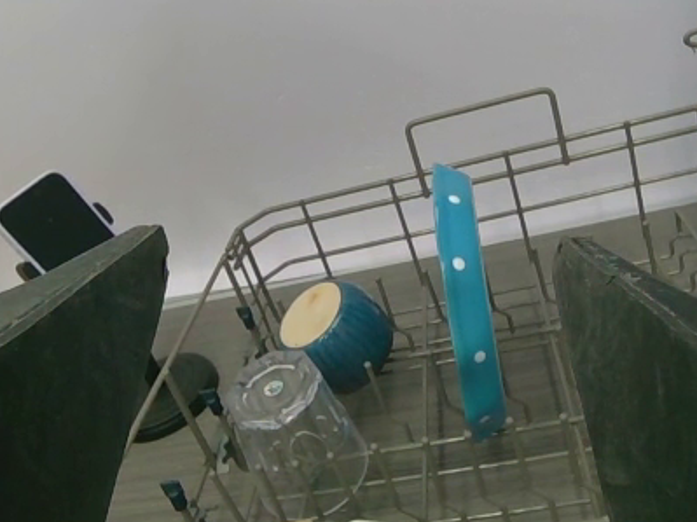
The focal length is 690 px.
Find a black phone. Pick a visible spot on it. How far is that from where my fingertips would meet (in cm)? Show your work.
Where the fingertips would meet: pixel (356, 253), depth ≈ 14.9 cm
Black phone: pixel (49, 222), depth ≈ 58.7 cm
Ahead = object depth − fingertip depth = 58.7 − 14.9 = 43.8 cm
Right of the fingertips ≈ -27.3 cm
Down from the fingertips ≈ 2.7 cm
Straight-line distance = √(ahead² + right² + down²) = √(43.8² + (-27.3)² + 2.7²) = 51.7 cm
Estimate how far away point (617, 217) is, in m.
0.750
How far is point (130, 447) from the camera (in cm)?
64.1
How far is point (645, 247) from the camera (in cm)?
68.4
